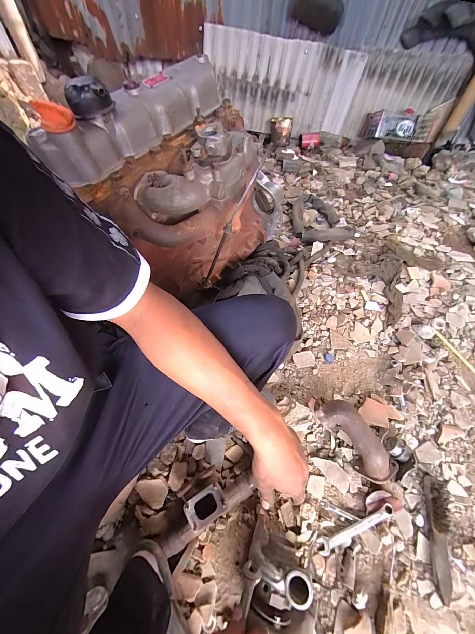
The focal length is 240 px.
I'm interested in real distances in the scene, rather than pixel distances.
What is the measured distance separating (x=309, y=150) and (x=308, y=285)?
1.325 meters

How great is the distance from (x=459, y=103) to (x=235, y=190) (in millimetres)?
2058

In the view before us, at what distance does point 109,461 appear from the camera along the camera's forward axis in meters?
0.321

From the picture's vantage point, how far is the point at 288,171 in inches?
64.59

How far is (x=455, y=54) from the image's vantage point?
1364mm

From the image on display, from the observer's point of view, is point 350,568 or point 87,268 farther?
point 350,568

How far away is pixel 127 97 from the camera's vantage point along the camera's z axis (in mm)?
487

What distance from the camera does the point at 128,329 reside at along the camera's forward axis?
0.323 metres

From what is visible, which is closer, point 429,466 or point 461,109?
point 429,466

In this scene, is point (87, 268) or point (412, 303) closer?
point (87, 268)

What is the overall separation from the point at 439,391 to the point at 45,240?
1.033m

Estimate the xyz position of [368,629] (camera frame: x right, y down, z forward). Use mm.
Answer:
(271, 644, 501)

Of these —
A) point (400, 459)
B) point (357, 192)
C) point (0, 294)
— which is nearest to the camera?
point (0, 294)

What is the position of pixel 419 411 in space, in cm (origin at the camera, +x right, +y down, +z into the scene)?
(55.1, 28.8, 73.6)

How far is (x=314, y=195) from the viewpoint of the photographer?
144.2 cm

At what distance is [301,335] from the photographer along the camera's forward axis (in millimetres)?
917

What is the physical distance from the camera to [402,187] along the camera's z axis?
1485 mm

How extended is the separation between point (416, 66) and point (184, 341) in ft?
7.336

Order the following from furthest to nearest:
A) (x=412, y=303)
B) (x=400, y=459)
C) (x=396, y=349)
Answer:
(x=412, y=303), (x=396, y=349), (x=400, y=459)

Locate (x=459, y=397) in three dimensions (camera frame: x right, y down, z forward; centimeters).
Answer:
(70.3, 25.3, 76.7)

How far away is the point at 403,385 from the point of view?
2.531 feet

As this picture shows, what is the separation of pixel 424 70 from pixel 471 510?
228.7cm

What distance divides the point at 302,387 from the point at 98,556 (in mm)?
681
